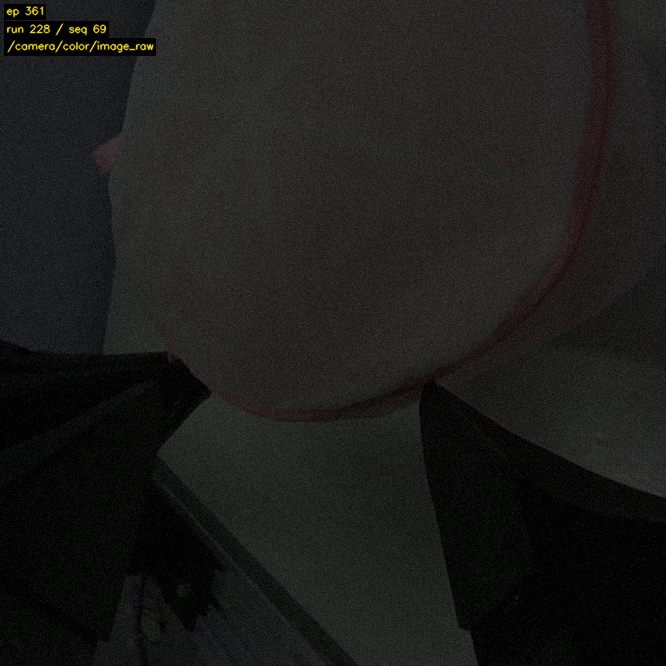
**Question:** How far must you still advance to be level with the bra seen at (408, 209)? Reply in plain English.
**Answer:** 16 mm more.

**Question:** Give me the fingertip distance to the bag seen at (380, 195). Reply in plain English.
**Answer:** I estimate 60 mm.

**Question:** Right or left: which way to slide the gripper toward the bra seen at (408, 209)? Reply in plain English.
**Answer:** Easy: right.

